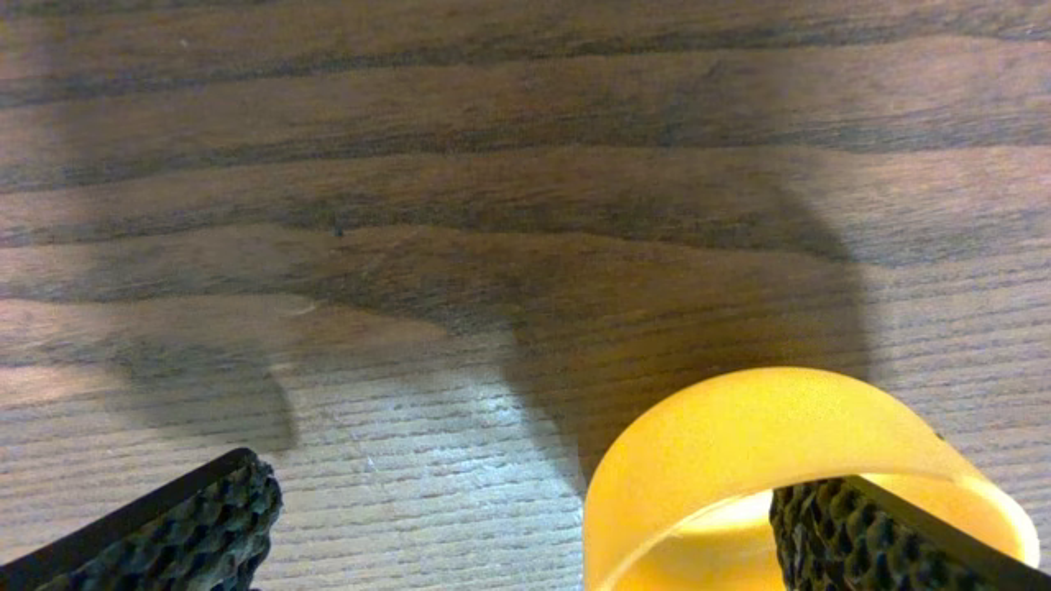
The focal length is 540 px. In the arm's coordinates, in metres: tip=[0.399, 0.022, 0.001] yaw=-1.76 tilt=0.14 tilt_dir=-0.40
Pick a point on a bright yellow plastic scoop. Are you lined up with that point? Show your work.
Bright yellow plastic scoop: at (764, 429)
Where the gripper would land: (521, 450)
Gap right in the picture ≈ 0.035 m
Gap up in the picture ≈ 0.020 m
Picture right, in the arm's axes = (cos(yaw), sin(yaw)) = (cos(-1.76), sin(-1.76)) = (-0.188, -0.982)
Picture up, in the arm's axes = (-sin(yaw), cos(yaw)) = (0.982, -0.188)
Move = gap right · picture right + gap up · picture up = 0.035 · (-0.188, -0.982) + 0.020 · (0.982, -0.188) = (0.013, -0.038) m
New position = tip + move = (0.399, 0.022) + (0.013, -0.038) = (0.412, -0.016) m
Distance to move = √(0.013² + (-0.038)²) = 0.040 m
Lined up (within 0.02 m)? 0.040 ≥ 0.02, so no
